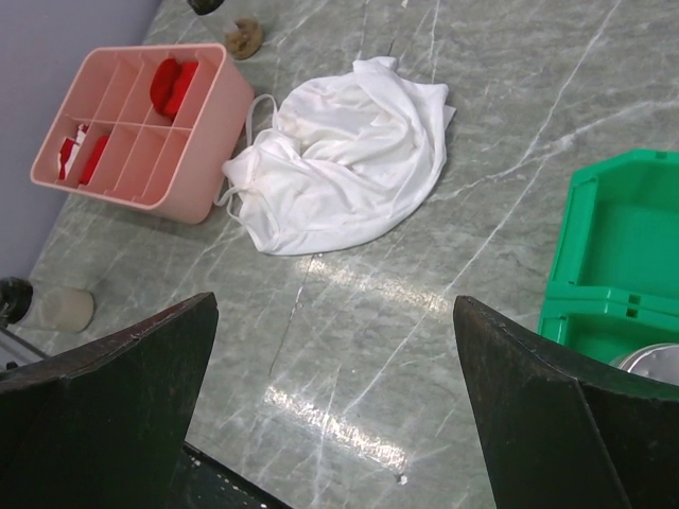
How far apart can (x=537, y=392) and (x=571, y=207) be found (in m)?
0.329

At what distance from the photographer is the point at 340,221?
18.64 inches

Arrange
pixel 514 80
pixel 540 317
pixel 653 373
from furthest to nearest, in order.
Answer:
pixel 514 80 > pixel 540 317 > pixel 653 373

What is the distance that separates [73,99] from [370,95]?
0.489 m

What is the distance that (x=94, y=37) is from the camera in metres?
0.739

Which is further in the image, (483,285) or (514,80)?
(514,80)

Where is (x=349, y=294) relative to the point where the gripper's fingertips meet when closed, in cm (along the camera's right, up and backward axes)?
(0.8, -2.7, -30.6)

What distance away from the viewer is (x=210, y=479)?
452mm

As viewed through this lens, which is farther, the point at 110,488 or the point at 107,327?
the point at 107,327

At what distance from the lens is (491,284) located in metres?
0.401

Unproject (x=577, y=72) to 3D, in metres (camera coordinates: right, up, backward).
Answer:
(0.240, 0.187, -0.430)

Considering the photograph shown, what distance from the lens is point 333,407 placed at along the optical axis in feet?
1.397

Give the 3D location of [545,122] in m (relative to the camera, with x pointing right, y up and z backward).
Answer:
(0.205, 0.134, -0.428)

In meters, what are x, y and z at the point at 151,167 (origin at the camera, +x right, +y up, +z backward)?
(-0.281, 0.122, -0.594)

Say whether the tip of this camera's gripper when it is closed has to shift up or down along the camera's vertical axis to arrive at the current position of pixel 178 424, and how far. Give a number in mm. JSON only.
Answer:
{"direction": "down", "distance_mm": 31}

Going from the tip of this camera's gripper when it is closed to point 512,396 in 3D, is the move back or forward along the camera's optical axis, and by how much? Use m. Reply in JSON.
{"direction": "back", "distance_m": 0.055}

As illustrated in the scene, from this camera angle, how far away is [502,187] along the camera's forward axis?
42.6 centimetres

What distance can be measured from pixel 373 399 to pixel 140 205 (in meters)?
0.355

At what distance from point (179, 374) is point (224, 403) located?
39.5cm

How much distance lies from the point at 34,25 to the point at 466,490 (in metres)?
0.882

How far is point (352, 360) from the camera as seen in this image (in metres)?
0.433

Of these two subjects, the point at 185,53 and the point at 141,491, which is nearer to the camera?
the point at 141,491

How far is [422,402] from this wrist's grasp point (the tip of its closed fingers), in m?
0.285

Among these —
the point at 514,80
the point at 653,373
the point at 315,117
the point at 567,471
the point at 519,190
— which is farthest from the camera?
the point at 315,117

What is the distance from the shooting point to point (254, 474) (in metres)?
0.438

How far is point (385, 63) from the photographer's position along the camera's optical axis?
20.09 inches

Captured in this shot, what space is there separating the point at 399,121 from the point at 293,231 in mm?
175
